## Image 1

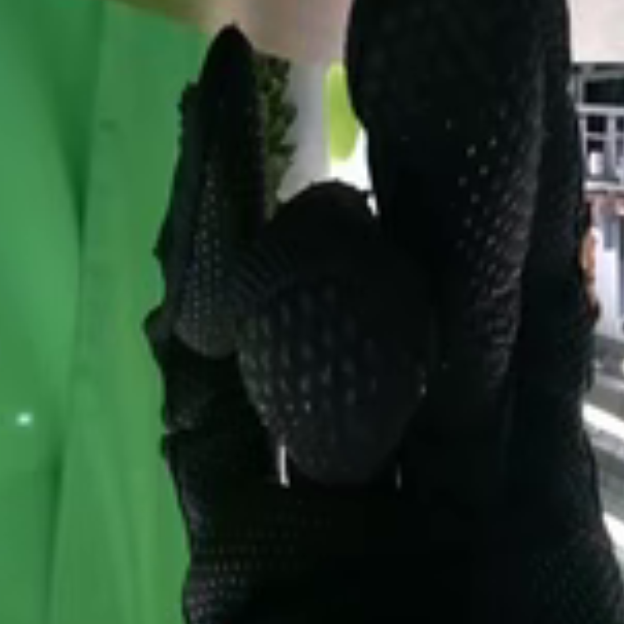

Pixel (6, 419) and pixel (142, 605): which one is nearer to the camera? It's pixel (6, 419).
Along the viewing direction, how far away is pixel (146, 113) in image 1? It's roughly 1.41 meters from the lens.
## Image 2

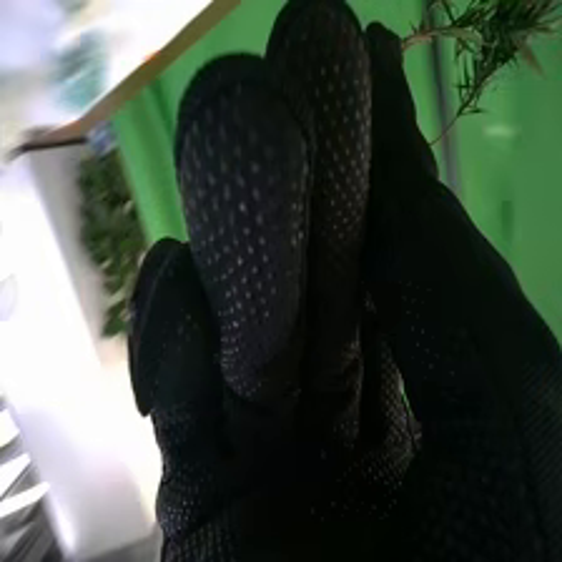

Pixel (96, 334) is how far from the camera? It's roughly 2.66 meters from the lens.
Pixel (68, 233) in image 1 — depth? It's roughly 1.31 meters from the lens.
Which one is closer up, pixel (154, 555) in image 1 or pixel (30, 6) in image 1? Pixel (30, 6) in image 1 sits closer.
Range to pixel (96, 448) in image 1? Maybe 1.44 meters.
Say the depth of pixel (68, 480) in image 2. I'd say 2.86 meters.
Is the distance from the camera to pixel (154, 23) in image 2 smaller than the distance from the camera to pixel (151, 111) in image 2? yes
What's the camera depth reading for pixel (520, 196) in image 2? Roughly 1.21 meters.
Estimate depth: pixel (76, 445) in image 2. I'd estimate 2.78 meters.
